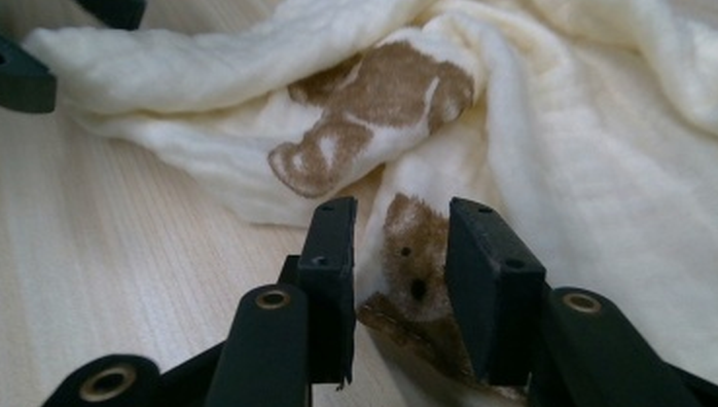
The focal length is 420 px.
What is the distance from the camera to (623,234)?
0.397 feet

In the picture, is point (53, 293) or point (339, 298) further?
point (53, 293)

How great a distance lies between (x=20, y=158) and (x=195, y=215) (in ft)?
0.270

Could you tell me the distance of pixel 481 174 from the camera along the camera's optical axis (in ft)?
0.382

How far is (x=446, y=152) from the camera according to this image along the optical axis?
0.397 feet

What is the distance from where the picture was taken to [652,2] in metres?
0.141

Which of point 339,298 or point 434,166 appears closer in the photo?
point 339,298

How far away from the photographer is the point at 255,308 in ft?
0.217

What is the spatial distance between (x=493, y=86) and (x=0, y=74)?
13.9cm

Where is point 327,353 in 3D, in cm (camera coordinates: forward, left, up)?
(7.4, 0.5, -2.6)

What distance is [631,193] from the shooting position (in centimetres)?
12.7

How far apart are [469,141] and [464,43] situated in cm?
4.3

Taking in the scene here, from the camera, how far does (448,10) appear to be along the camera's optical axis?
0.509ft

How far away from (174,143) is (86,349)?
65 millimetres

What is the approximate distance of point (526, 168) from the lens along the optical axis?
114 millimetres

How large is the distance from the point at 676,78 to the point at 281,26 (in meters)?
0.142

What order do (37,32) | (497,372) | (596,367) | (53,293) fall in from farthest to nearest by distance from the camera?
1. (53,293)
2. (37,32)
3. (497,372)
4. (596,367)

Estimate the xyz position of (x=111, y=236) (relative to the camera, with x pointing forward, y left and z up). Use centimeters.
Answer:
(13.9, 8.1, -1.1)

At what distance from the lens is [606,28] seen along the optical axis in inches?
6.04

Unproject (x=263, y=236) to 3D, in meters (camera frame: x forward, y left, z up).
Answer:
(0.132, 0.030, -0.010)

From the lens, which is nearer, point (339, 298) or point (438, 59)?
point (339, 298)

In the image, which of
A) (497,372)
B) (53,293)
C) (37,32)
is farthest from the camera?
(53,293)
